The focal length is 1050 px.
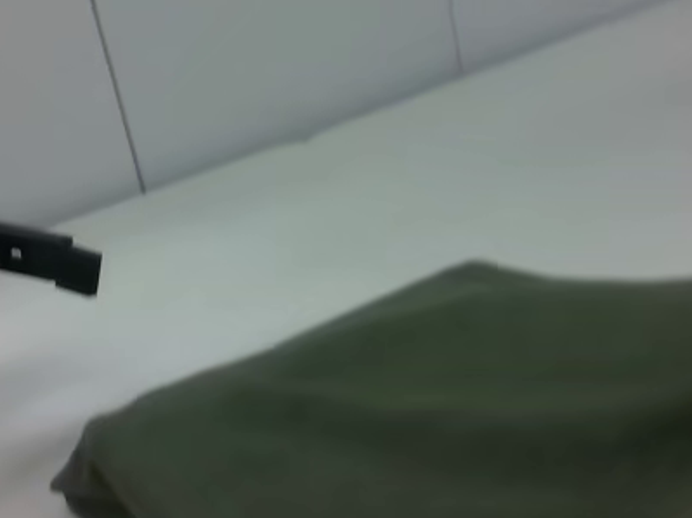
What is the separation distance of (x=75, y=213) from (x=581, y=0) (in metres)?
0.636

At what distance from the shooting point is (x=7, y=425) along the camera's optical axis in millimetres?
538

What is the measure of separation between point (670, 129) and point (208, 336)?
0.384 meters

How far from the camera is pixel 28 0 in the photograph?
0.878 meters

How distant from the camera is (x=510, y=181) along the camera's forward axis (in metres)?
0.739

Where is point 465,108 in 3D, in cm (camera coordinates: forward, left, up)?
(98.4, -11.2, 14.1)

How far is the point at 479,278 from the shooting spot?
1.861 ft

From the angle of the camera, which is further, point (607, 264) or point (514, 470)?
point (607, 264)

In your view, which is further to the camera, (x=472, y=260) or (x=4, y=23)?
(x=4, y=23)

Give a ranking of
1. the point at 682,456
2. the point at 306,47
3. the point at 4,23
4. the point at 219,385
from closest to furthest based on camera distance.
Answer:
the point at 682,456, the point at 219,385, the point at 4,23, the point at 306,47

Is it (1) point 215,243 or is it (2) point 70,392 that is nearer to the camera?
(2) point 70,392

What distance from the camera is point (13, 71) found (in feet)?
2.894

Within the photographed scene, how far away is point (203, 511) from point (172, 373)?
0.156 metres

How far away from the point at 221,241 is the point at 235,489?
35.7 centimetres

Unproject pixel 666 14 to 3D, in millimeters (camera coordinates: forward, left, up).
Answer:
(1198, -359, 276)

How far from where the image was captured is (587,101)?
906 millimetres

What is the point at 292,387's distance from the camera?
19.36 inches

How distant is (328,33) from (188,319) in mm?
501

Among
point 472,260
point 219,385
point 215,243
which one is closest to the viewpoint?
point 219,385

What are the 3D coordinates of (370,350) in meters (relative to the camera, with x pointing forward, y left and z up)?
(0.515, -0.012, -0.045)

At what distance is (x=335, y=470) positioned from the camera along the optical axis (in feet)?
1.364

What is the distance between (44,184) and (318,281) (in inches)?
15.22

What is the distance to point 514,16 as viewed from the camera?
1163 millimetres
